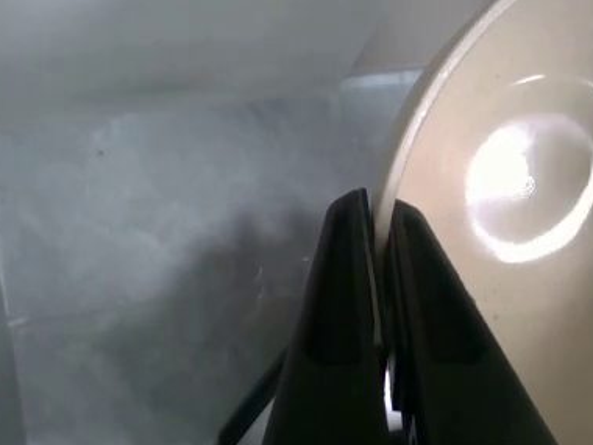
How far does the point at column 175, row 22 lie from the point of view of this shot? (Unit: m) Roughly is fine. 0.39
How far is the point at column 164, row 158 from me, looking through this camera? (Unit: m) Roughly is fine. 0.66
Is the point at column 194, row 281 set back farther from the camera than the point at column 365, row 19? Yes or no? Yes
Give me the depth of the point at column 523, row 131. (Unit: m) Roughly is fine. 0.15
Camera-to-point at column 261, row 200 range? (Unit: m) Roughly is fine. 0.67
I'd like the distance from the camera to the point at column 138, row 145. (Unit: m) Roughly is fine. 0.65
